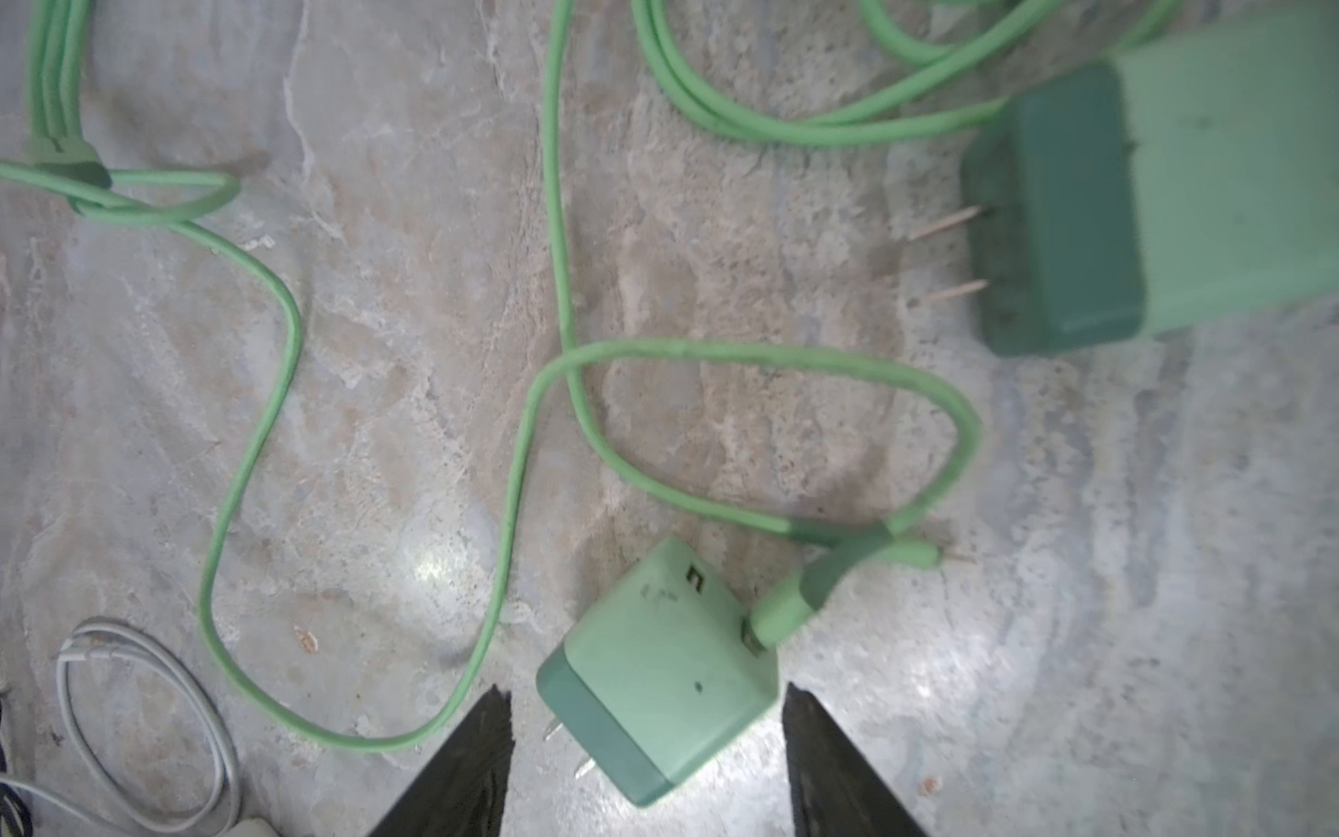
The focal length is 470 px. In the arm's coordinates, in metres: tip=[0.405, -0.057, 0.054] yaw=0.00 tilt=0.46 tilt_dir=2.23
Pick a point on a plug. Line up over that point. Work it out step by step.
Plug: at (662, 675)
Where the gripper would land: (651, 693)
Gap right in the image ~ 0.003 m
Gap up in the image ~ 0.004 m
Image right, in the arm's axes = (cos(yaw), sin(yaw)) = (cos(0.00), sin(0.00)) = (1.000, 0.000)
Image up, in the arm's axes = (-sin(yaw), cos(yaw)) = (0.000, 1.000)
Move = gap right * image right + gap up * image up = 0.003 * (1.000, 0.000) + 0.004 * (0.000, 1.000) = (0.003, 0.004) m
New position = tip + move = (0.405, -0.057) + (0.003, 0.004) = (0.408, -0.053) m
Length of the move = sqrt(0.003**2 + 0.004**2) = 0.005 m
Lined up before the move (within 0.02 m)? 0.005 < 0.02, so yes
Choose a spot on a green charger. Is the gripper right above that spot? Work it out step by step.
Green charger: at (1151, 178)
Where the gripper would land: (651, 693)
Gap right in the image ~ 0.079 m
Gap up in the image ~ 0.091 m
Image right, in the arm's axes = (cos(yaw), sin(yaw)) = (cos(0.00), sin(0.00)) = (1.000, 0.000)
Image up, in the arm's axes = (-sin(yaw), cos(yaw)) = (0.000, 1.000)
Move = gap right * image right + gap up * image up = 0.079 * (1.000, 0.000) + 0.091 * (0.000, 1.000) = (0.079, 0.091) m
New position = tip + move = (0.405, -0.057) + (0.079, 0.091) = (0.484, 0.034) m
Length of the move = sqrt(0.079**2 + 0.091**2) = 0.121 m
Lined up (within 0.02 m)? 0.121 >= 0.02, so no
